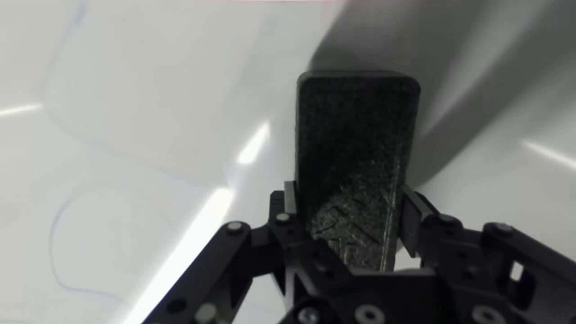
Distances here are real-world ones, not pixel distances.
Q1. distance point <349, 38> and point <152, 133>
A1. 12.5 cm

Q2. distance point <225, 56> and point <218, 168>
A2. 6.7 cm

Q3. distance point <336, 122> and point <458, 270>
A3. 7.1 cm

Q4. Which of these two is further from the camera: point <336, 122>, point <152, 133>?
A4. point <152, 133>

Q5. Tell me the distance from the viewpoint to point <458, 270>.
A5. 8.9 cm

